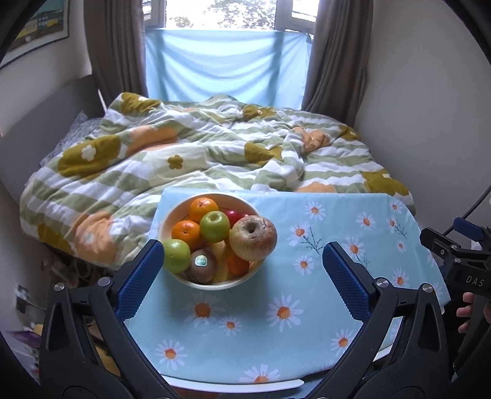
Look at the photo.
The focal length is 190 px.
1. Considering the gripper fingers open to 100 millimetres, is the large brownish apple too wide to fit between them?
[A] Yes
[B] No
B
2. From the camera's view, to reach the stickered kiwi, which way must the light blue daisy cloth at pixel (307,291) travel horizontally?
[A] left
[B] right
A
3. The light blue daisy cloth at pixel (307,291): which way does the cream bowl at pixel (184,203) have to move to get there, right or left?
[A] right
[B] left
A
